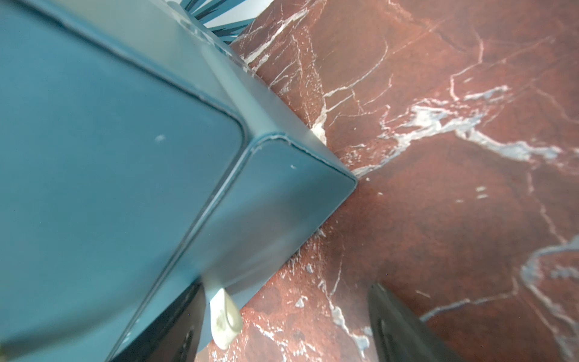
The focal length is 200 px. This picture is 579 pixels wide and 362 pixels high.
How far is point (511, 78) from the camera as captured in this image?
3.23 inches

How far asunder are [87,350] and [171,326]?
45 millimetres

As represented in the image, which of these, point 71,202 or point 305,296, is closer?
point 71,202

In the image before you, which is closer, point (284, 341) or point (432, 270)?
point (432, 270)

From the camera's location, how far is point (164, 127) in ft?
0.145

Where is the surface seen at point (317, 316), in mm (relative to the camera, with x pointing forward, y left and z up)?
(114, -19, -72)

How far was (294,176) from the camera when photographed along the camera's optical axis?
0.077 meters

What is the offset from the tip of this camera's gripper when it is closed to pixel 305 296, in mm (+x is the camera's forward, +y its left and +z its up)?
(26, -12, -15)

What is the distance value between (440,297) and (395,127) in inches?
2.95

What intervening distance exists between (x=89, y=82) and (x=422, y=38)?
139 mm

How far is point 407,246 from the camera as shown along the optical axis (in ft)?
0.308

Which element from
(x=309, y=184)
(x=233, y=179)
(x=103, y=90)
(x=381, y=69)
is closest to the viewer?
(x=103, y=90)

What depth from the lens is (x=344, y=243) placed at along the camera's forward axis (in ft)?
0.369

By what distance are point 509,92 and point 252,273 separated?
0.141 m

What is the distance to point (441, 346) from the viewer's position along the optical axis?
0.060m

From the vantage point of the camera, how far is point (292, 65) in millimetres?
171

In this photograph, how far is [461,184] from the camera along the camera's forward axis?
0.086 m

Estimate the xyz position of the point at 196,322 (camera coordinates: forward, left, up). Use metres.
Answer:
(0.088, 0.038, -0.058)

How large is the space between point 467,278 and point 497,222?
0.023m

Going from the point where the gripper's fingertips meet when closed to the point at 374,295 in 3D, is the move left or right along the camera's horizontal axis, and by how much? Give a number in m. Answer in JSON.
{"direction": "right", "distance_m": 0.039}

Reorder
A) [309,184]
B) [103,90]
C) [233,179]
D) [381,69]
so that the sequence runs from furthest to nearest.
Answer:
[381,69]
[309,184]
[233,179]
[103,90]

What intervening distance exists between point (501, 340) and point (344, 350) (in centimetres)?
6.2

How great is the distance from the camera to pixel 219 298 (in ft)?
0.352

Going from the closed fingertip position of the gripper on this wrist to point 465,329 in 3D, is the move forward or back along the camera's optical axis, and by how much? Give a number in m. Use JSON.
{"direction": "back", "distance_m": 0.018}

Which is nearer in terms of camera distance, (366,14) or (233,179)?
(233,179)

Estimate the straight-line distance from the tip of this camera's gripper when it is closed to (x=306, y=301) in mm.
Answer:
33

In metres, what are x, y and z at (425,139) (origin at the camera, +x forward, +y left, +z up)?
(0.098, -0.068, 0.018)
